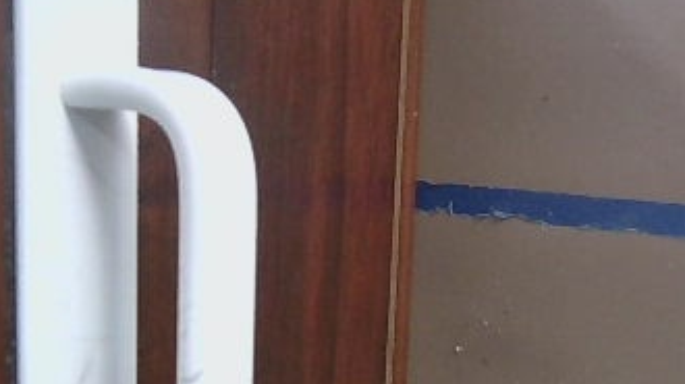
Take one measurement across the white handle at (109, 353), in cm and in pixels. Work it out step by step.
True size ≈ 3.9 cm
Edges: (20, 355), (252, 352)
Apparent size = √((252 − 20)² + (355 − 352)²) = 232 px
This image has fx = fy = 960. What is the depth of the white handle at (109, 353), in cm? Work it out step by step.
Distance = focal length × true size / apparent size = 960 × 3.9 / 232 = 16.1 cm
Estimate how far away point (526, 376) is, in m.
0.302
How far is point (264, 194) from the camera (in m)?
0.232
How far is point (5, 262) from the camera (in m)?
0.159
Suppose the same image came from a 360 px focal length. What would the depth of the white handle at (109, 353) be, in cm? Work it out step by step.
Distance = focal length × true size / apparent size = 360 × 3.9 / 232 = 6.1 cm
